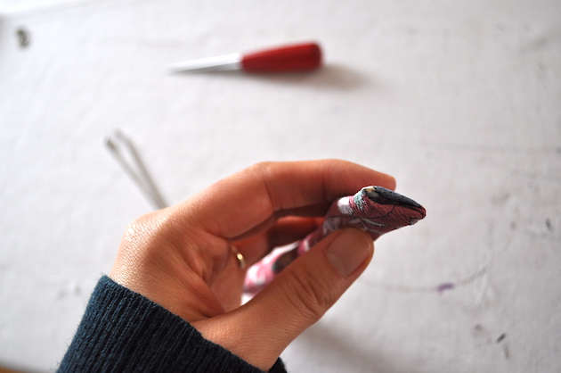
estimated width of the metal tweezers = 0.6 inches
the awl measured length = 4.5 inches
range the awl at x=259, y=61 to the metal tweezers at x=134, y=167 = 4.8 inches
